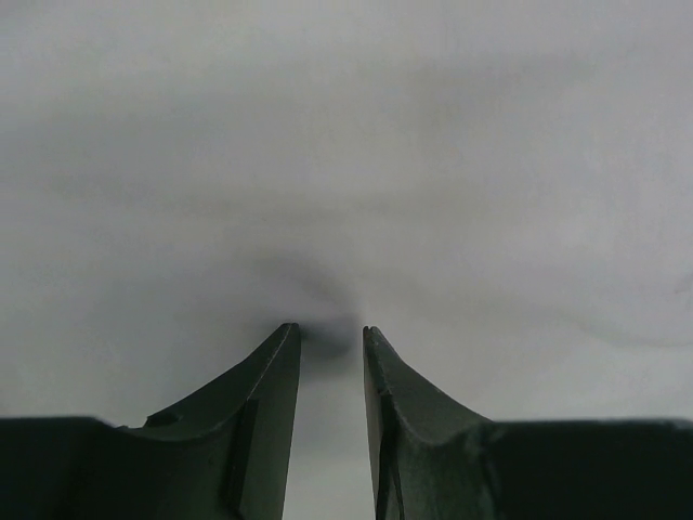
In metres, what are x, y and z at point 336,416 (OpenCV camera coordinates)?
(-0.007, 0.062, 0.172)

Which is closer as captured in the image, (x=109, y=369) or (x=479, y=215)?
(x=109, y=369)

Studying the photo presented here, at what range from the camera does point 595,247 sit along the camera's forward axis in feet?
0.606

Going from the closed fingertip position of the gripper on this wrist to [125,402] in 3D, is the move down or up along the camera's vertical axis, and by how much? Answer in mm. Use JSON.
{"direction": "down", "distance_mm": 24}

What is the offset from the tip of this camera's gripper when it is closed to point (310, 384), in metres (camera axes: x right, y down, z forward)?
(-0.009, 0.022, 0.016)

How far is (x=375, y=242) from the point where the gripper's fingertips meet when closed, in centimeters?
3.7

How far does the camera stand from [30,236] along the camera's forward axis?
0.404ft

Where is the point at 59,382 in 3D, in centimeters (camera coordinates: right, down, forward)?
(-9.7, 3.9, 13.7)

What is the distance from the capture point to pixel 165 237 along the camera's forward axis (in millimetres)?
134

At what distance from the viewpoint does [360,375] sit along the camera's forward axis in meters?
0.169

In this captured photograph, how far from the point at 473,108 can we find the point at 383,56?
3.8 cm

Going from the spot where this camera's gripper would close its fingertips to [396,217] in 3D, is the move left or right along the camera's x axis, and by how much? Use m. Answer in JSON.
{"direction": "right", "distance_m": 0.024}

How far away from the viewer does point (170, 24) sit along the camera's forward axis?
11.8 cm

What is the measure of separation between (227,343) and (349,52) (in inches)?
4.18

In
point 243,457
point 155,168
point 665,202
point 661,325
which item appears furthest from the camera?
point 661,325

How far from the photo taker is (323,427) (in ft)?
0.562

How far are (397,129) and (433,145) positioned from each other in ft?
0.049

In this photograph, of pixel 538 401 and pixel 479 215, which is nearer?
pixel 479 215

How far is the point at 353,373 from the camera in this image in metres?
0.168

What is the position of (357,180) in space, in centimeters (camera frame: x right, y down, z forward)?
(0.1, -2.9, 14.6)

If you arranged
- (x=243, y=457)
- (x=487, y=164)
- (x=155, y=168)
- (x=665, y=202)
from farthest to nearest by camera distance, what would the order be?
(x=665, y=202) → (x=487, y=164) → (x=155, y=168) → (x=243, y=457)

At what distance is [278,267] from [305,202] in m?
0.024

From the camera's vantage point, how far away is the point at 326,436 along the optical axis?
0.567 ft

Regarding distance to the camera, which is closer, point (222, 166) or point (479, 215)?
point (222, 166)

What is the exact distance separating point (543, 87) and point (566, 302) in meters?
0.093

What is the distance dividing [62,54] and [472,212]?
5.49 inches

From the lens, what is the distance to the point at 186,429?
63mm
